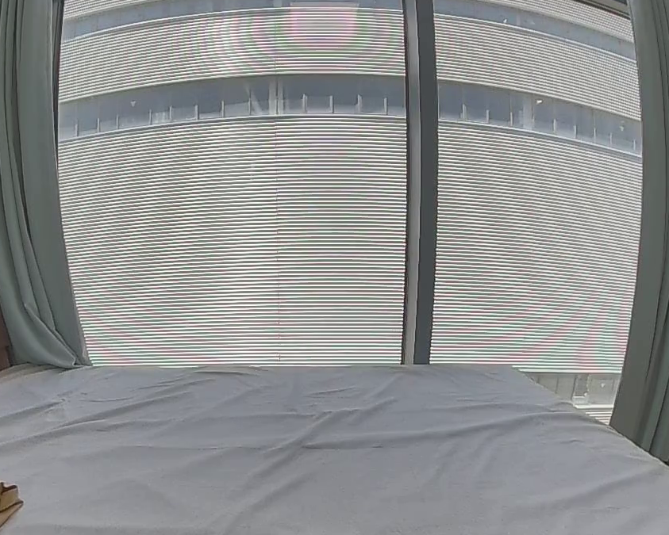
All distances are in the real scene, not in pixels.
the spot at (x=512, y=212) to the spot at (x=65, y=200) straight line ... 1.70 metres.
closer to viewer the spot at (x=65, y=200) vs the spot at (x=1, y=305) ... The spot at (x=1, y=305).
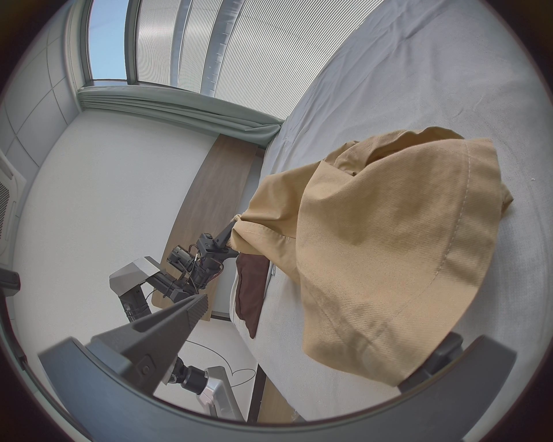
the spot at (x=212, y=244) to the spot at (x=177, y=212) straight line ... 0.82 metres.
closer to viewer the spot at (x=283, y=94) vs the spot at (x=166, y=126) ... The spot at (x=283, y=94).
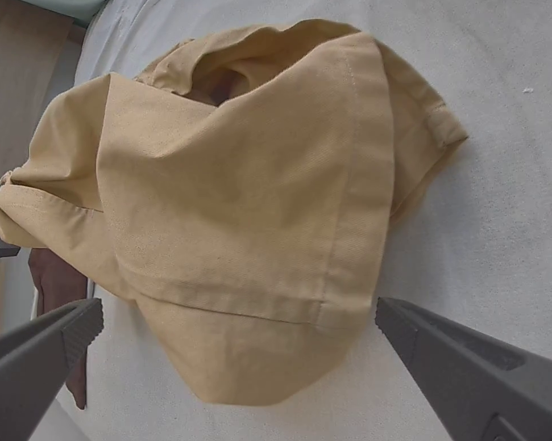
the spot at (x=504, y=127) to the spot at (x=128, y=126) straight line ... 0.19 metres.
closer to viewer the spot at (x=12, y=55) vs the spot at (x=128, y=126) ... The spot at (x=128, y=126).
